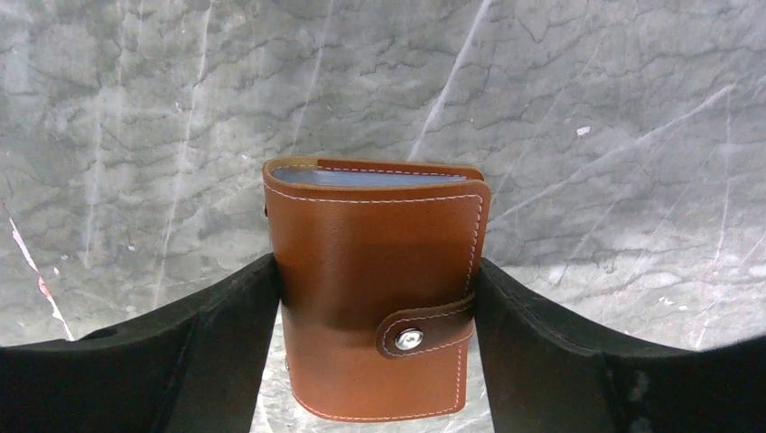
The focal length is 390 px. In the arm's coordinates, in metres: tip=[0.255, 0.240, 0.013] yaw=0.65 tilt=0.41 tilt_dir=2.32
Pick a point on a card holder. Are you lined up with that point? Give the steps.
Card holder: at (378, 221)
Spot straight below the gripper: (375, 263)
Error right in the image ≈ 0.004 m
Error up in the image ≈ 0.028 m
Image right, in the arm's axes = (cos(yaw), sin(yaw)) = (cos(0.65), sin(0.65)) = (0.796, 0.605)
Image up, in the arm's axes = (-sin(yaw), cos(yaw)) = (-0.605, 0.796)
Move = error right × image right + error up × image up = 0.004 × (0.796, 0.605) + 0.028 × (-0.605, 0.796) = (-0.014, 0.025) m
Goal = tip + move = (0.255, 0.240) + (-0.014, 0.025) = (0.241, 0.265) m
Length of the move = √((-0.014)² + 0.025²) = 0.029 m
Lined up (within 0.02 m)? 0.029 ≥ 0.02, so no
